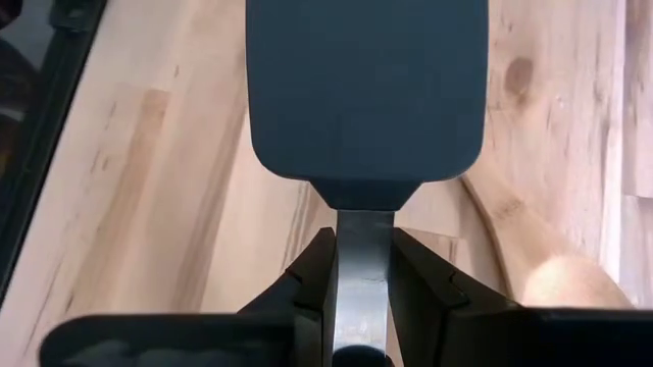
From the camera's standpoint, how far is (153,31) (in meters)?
0.198

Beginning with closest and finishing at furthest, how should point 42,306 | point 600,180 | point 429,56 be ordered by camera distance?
1. point 429,56
2. point 42,306
3. point 600,180

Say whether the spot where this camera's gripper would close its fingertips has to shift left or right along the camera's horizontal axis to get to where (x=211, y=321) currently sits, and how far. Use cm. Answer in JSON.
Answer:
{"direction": "left", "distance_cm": 2.3}

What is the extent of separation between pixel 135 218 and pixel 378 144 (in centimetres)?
15.5

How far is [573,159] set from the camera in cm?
19.6

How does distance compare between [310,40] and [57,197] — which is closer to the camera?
[310,40]

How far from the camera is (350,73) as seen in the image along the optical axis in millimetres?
82

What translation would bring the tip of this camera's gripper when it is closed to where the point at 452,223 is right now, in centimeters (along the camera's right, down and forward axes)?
(5.6, 0.3, 7.6)

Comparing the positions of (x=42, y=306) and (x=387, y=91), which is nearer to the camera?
(x=387, y=91)

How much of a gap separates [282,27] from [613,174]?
21.5 cm

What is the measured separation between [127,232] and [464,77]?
0.181 metres

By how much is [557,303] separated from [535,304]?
0.53 inches

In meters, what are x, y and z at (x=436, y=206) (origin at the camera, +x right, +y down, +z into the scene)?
(0.058, 0.012, 0.187)

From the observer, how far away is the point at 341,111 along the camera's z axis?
0.084 m

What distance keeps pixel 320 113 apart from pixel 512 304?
59mm

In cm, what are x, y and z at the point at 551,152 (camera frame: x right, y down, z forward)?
(13.0, -1.9, 19.6)

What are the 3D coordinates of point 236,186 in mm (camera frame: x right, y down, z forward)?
(-54, 1, 184)

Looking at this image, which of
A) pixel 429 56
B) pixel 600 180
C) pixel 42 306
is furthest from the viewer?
pixel 600 180

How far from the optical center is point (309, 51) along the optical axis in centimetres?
8.2

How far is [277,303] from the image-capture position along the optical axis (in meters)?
0.061

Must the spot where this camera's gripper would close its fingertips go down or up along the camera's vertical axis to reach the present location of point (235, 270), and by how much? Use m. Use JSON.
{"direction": "down", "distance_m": 0.028}

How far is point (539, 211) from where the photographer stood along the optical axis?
0.623ft

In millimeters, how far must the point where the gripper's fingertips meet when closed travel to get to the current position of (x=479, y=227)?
105

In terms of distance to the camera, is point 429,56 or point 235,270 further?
point 235,270

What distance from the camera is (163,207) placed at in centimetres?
18.1

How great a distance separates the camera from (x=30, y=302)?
0.170m

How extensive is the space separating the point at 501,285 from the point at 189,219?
174mm
